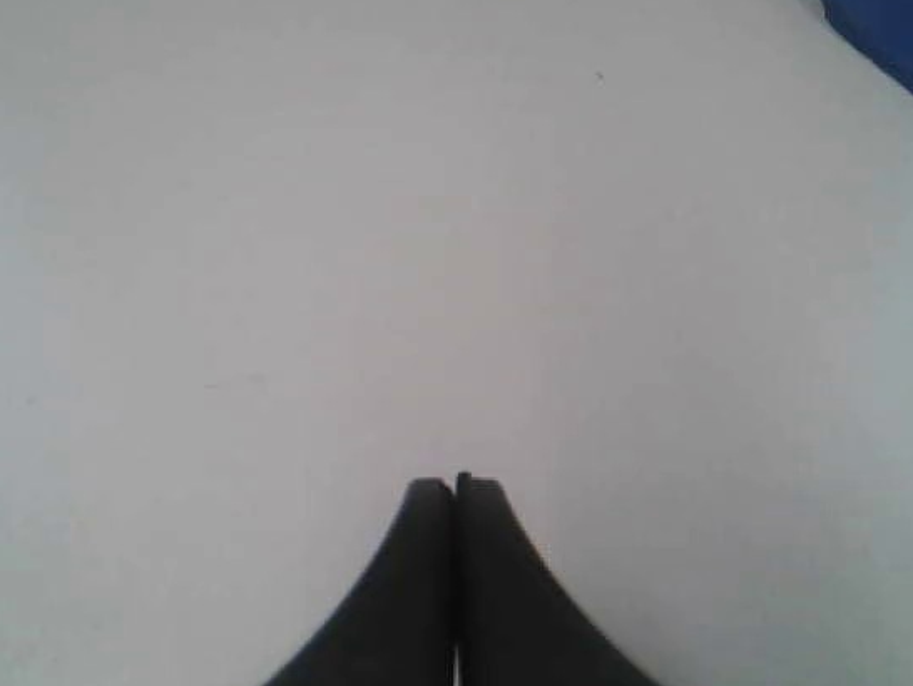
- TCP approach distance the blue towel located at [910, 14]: 0.333 m
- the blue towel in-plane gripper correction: 0.228 m right, 0.069 m up
